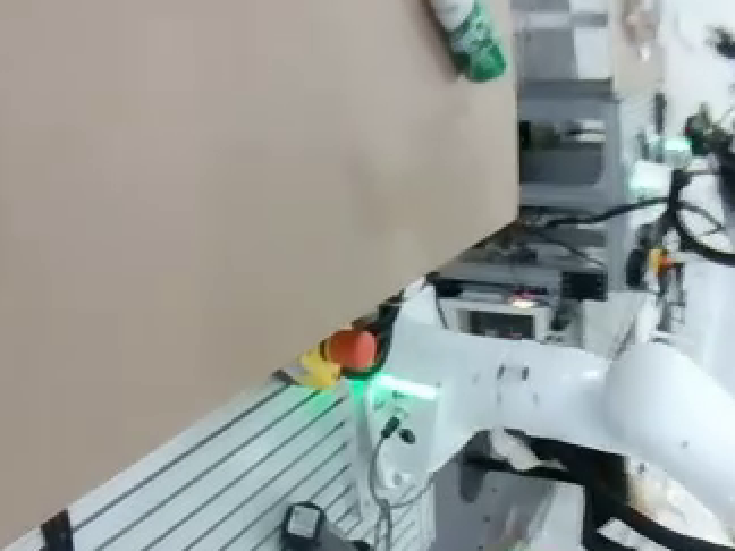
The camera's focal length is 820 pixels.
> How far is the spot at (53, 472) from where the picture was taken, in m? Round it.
Approximately 0.42 meters.
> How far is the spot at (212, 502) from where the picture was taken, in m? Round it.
Approximately 0.74 meters.
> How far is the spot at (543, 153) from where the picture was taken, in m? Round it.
Approximately 2.96 meters.
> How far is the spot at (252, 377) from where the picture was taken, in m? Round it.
Approximately 0.58 meters.
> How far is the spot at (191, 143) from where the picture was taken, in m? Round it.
Approximately 0.51 meters.
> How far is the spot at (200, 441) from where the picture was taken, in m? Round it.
Approximately 0.73 meters.
